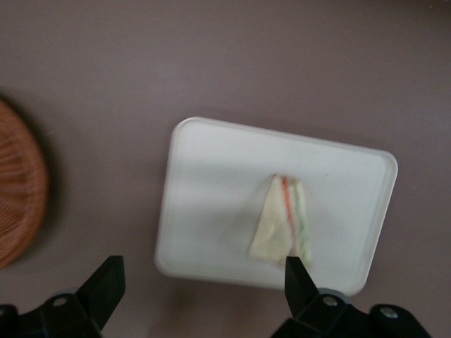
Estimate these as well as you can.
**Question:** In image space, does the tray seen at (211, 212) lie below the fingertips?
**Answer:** No.

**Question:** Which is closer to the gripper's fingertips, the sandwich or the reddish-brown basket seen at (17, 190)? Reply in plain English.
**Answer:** Measured against the sandwich and the reddish-brown basket, the gripper tips sit closer to the sandwich.

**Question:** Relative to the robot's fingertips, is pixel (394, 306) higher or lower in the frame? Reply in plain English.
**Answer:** In the frame, pixel (394, 306) appears lower than the robot's fingertips.

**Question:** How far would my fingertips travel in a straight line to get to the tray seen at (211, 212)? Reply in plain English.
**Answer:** The distance separating the tray from the fingertips is 29.0 centimeters.

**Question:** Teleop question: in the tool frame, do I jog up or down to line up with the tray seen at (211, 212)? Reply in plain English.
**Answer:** In gripper coordinates, pointing straight at the tray seen at (211, 212) requires the gripper to move down.

